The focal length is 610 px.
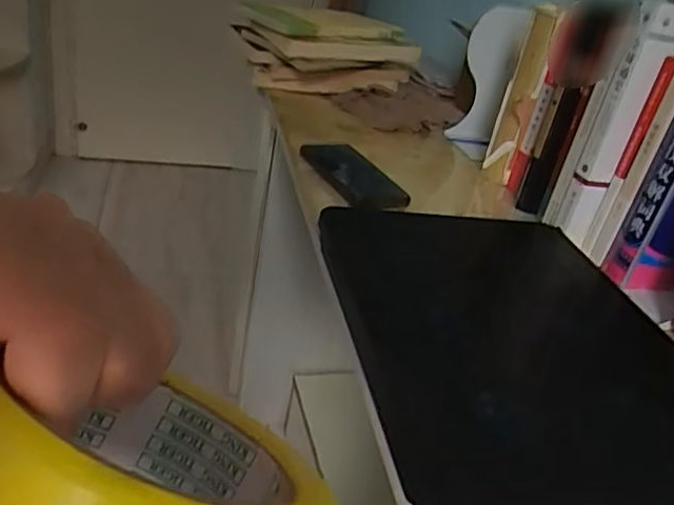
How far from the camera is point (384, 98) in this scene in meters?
0.944

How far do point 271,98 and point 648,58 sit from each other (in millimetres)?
576

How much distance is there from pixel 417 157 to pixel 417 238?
34.1 cm

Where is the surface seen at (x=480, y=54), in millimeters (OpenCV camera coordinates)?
(198, -273, 845)

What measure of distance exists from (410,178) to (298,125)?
0.188 m

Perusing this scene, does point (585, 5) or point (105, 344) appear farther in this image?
point (585, 5)

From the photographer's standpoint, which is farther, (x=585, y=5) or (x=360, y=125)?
(x=360, y=125)

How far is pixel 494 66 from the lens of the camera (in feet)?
2.705

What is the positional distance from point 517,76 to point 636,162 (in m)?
0.193

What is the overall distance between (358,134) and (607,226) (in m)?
0.415

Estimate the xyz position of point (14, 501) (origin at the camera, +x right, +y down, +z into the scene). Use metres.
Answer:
(-0.061, 0.047, 0.115)

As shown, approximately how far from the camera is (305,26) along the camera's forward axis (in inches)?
36.64

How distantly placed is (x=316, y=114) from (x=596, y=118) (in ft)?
1.516

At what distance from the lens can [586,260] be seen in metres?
0.618

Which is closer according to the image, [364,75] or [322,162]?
[322,162]

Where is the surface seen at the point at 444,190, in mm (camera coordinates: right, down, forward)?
(157, -90, 894)

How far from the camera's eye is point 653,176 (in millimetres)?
560

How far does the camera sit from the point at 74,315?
0.135m

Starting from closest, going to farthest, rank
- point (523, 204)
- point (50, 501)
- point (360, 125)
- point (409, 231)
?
point (50, 501) → point (409, 231) → point (523, 204) → point (360, 125)

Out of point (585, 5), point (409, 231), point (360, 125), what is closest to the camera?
point (409, 231)

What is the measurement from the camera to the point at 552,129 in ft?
2.196

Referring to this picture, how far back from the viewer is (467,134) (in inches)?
36.14

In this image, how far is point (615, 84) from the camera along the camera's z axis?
0.571m
